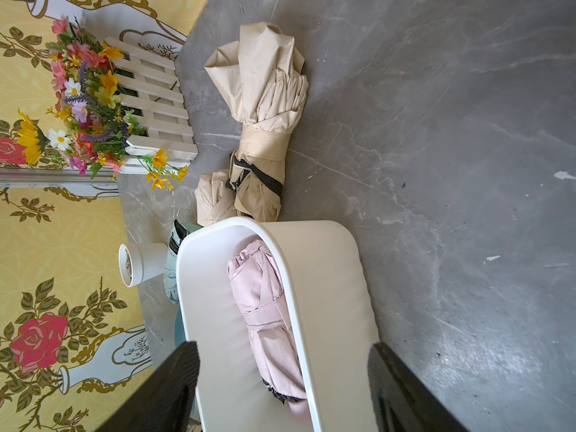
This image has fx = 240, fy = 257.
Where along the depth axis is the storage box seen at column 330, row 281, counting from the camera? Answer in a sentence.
The storage box seen at column 330, row 281 is at a depth of 20.1 centimeters.
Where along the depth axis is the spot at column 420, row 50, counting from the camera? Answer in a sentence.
The spot at column 420, row 50 is at a depth of 22.2 centimeters.
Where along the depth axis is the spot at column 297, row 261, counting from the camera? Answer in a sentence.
The spot at column 297, row 261 is at a depth of 17.4 centimeters.
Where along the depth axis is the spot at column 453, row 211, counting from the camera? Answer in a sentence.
The spot at column 453, row 211 is at a depth of 21.6 centimeters.
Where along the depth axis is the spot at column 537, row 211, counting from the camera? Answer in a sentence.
The spot at column 537, row 211 is at a depth of 18.3 centimeters.
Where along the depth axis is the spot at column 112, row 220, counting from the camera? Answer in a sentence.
The spot at column 112, row 220 is at a depth of 82.2 centimeters.
